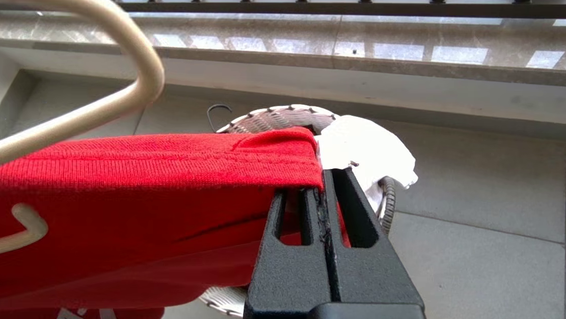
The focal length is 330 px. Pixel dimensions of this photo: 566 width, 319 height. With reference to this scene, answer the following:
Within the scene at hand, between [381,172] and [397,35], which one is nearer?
[381,172]

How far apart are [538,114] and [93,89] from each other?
1385mm

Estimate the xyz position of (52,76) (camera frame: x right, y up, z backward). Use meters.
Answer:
(-0.911, 0.327, -1.307)

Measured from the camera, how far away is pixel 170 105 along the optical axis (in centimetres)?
112.2

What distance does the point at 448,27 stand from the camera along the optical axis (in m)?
0.635

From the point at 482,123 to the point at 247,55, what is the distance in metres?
0.581

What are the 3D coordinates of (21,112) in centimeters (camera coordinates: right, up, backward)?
(-104.3, 18.7, -132.0)

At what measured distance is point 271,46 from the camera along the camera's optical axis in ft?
2.425

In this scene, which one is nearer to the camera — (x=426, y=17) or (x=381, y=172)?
(x=381, y=172)

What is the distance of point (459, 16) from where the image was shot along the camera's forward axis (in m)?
0.598

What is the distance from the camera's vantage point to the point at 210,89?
3.365 ft

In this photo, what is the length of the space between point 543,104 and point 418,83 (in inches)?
9.87

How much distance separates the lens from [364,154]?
0.501 m

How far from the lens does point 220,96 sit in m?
1.055

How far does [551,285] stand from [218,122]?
3.065 feet

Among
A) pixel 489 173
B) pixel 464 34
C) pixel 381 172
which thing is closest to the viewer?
pixel 381 172

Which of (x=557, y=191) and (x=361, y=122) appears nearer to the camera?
(x=361, y=122)

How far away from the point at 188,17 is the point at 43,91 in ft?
2.843

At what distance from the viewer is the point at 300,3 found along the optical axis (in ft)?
2.223

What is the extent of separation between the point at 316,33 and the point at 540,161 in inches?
23.37

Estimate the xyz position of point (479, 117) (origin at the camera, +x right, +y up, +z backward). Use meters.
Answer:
(0.459, 0.099, -0.766)

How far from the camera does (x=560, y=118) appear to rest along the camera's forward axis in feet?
2.271

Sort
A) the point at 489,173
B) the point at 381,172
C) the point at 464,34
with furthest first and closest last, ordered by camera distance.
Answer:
the point at 489,173, the point at 464,34, the point at 381,172
